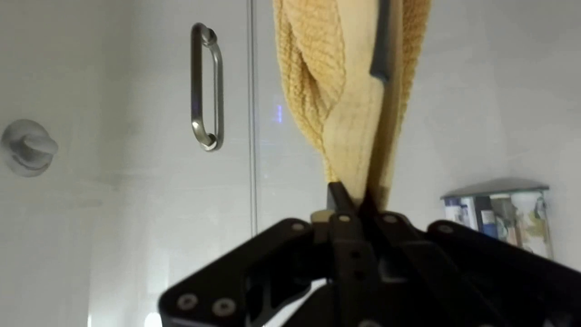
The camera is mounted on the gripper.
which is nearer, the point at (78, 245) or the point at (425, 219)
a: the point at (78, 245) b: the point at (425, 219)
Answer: b
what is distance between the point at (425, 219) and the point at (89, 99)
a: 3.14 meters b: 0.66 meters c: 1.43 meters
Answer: c
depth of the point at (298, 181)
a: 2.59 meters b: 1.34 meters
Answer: b
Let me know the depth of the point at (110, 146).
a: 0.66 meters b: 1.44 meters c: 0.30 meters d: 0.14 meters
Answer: b
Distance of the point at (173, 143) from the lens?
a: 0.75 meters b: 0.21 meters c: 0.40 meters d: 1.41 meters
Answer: d
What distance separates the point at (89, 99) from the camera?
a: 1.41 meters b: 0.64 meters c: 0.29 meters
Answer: a
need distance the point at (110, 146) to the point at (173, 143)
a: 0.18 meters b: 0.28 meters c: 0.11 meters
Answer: b
